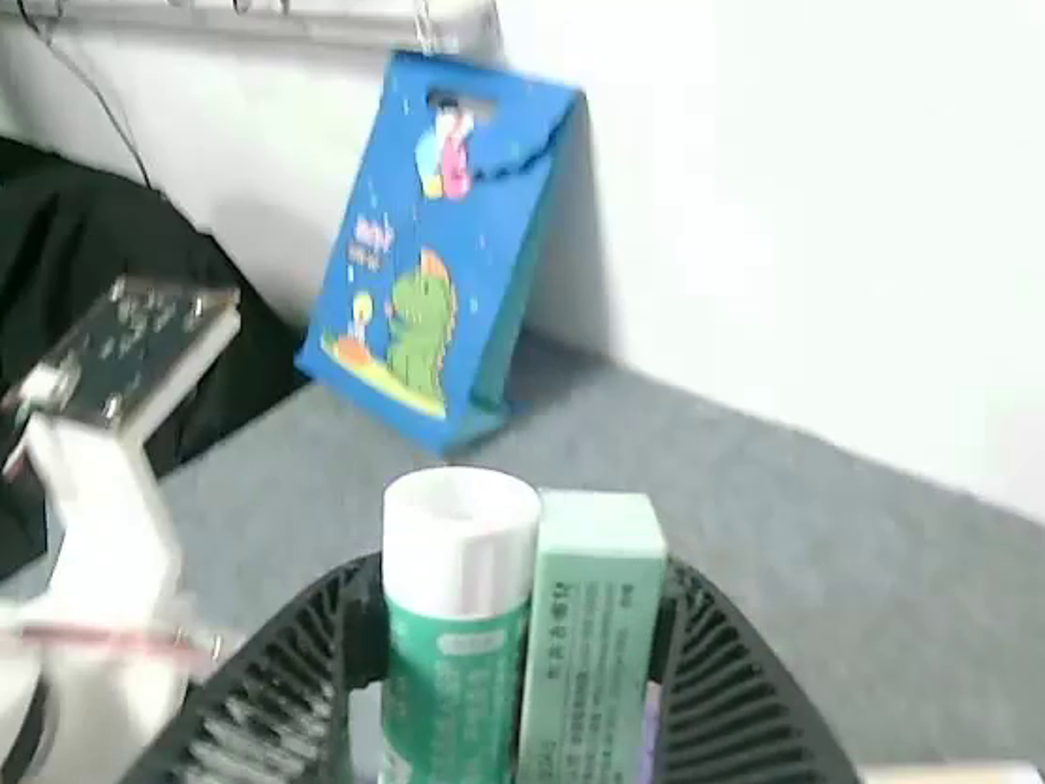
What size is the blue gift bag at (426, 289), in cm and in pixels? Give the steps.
Actual size ≈ 27.0 cm
Edge pixels: (391, 425), (485, 66)
Size in the image = √((485 - 391)² + (425 - 66)²) = 371 px
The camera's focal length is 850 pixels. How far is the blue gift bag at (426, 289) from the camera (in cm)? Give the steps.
Distance from the camera = focal length × actual size / size in the image = 850 × 27.0 / 371 = 61.9 cm
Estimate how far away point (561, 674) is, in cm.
12.1
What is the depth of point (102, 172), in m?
0.913
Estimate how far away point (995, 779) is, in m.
0.380
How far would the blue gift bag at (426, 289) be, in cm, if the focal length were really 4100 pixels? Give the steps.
Distance from the camera = focal length × actual size / size in the image = 4100 × 27.0 / 371 = 298.4 cm
